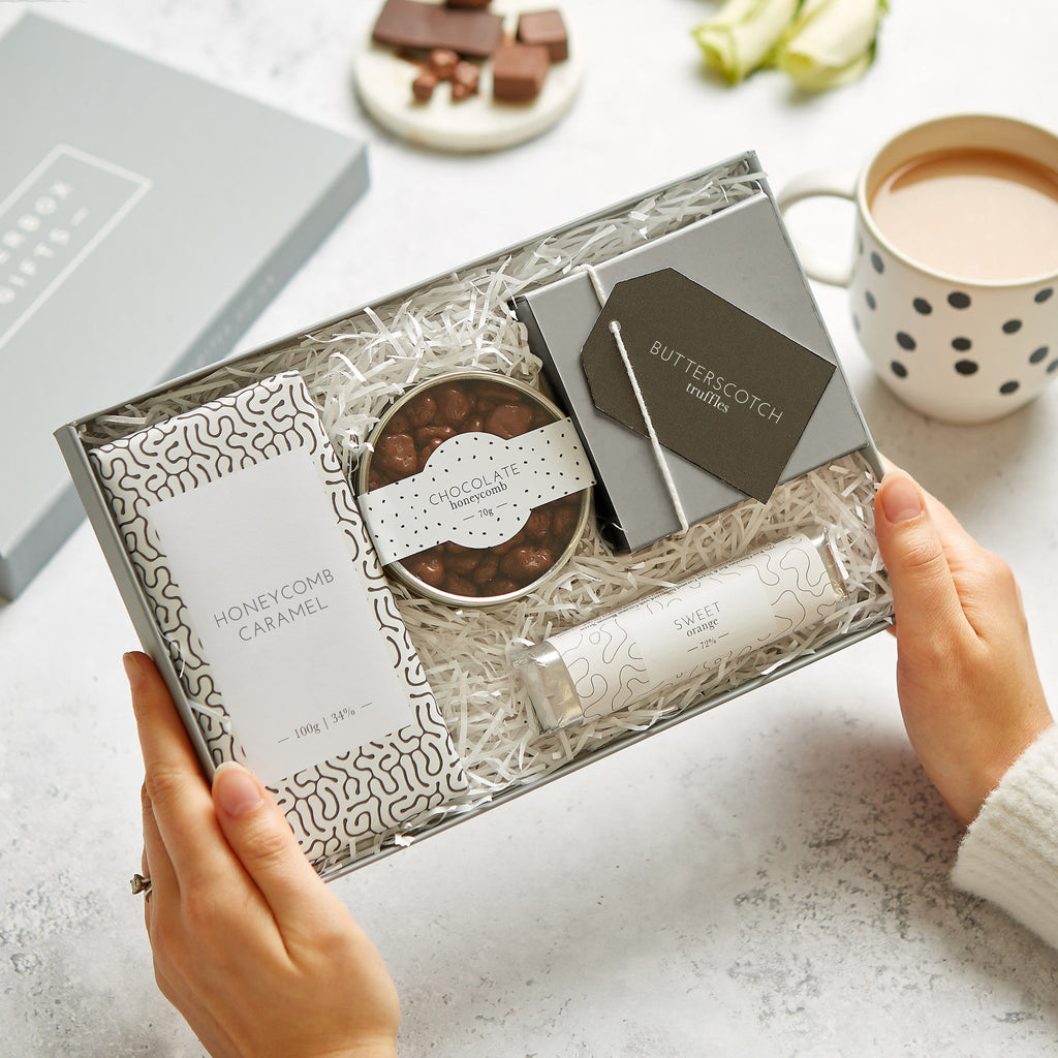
Tell me the distance from the camera to the grey box lid at <747, 284>. (in centimeters)
Answer: 56.3
Tell me the distance from the camera to the grey cardboard box at <290, 349>. (in centimeters)
Answer: 55.1
Tell me the distance from the camera to the white string on tag at <641, 402>. (in centimeters)
Answer: 55.2
